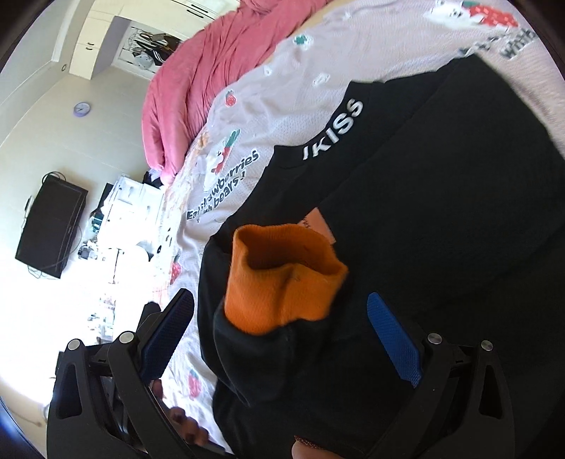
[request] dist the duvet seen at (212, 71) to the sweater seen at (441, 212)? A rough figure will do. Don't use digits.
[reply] ninety-four centimetres
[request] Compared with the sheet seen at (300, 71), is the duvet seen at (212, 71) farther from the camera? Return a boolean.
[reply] true
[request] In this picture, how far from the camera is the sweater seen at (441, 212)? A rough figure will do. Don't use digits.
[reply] twelve centimetres
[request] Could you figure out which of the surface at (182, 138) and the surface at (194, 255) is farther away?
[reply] the surface at (182, 138)
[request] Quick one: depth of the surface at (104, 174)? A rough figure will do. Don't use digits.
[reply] one hundred forty-eight centimetres
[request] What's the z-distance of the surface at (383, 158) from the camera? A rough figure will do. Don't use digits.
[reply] sixteen centimetres
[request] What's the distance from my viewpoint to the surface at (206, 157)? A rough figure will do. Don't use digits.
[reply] fifty-one centimetres
